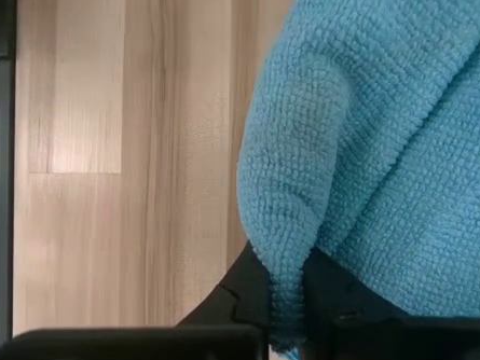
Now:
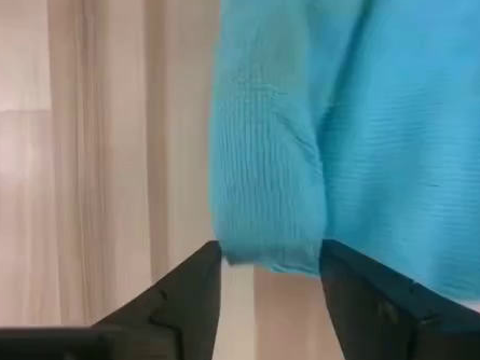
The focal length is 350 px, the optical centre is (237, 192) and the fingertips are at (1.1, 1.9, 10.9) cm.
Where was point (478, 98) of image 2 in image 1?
out of view
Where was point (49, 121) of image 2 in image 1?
[117, 183]
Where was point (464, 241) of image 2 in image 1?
out of view
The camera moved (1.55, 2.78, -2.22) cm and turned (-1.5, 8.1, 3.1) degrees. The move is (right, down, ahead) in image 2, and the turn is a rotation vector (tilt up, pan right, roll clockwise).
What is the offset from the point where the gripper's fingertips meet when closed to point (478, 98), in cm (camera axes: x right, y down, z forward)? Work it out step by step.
Match in image 1: out of view, so can't triangulate
Depth by eye ~ 10.9 cm
Right of the camera = (x - centre x) * depth / focal length = (478 - 237) * 10.9 / 350 = 7.5 cm
Down from the camera = (y - centre y) * depth / focal length = (98 - 192) * 10.9 / 350 = -2.9 cm
From the fingertips = (right, down, depth) - fingertips = (7.5, -2.9, 10.9) - (1.1, 1.9, 10.9) = (6.4, -4.8, 0.0) cm
Would the fingertips close on that exact spot? no
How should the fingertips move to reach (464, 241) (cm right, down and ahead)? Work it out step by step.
Match in image 1: out of view, so can't triangulate
Depth by eye ~ 11.1 cm
Right of the camera = (x - centre x) * depth / focal length = (464 - 237) * 11.1 / 350 = 7.2 cm
Down from the camera = (y - centre y) * depth / focal length = (241 - 192) * 11.1 / 350 = 1.6 cm
From the fingertips = (right, down, depth) - fingertips = (7.2, 1.6, 11.1) - (1.1, 1.9, 10.9) = (6.1, -0.3, 0.2) cm
Would the fingertips close on that exact spot? no
